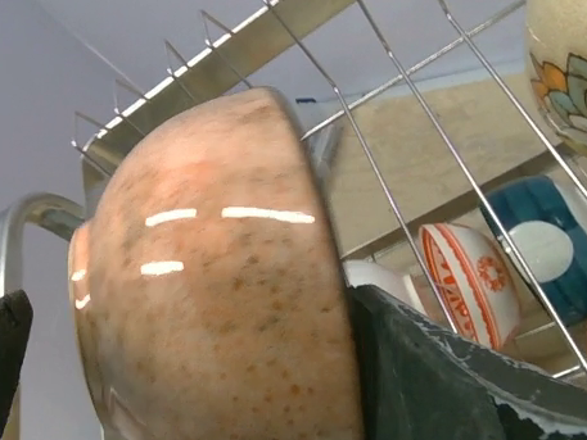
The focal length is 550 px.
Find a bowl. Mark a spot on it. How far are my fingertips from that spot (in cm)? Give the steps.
Where the fingertips would meet: at (197, 296), depth ≈ 14.8 cm
Bowl: at (216, 338), depth ≈ 11.6 cm
Ahead = object depth - fingertip depth = 11.6 - 14.8 = -3.2 cm
Right of the fingertips ≈ 0.6 cm
Down from the fingertips ≈ 0.3 cm
Straight-line distance = √(ahead² + right² + down²) = √((-3.2)² + 0.6² + 0.3²) = 3.3 cm
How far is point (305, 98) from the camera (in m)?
0.706
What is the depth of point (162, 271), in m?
0.120
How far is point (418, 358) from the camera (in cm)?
10.3
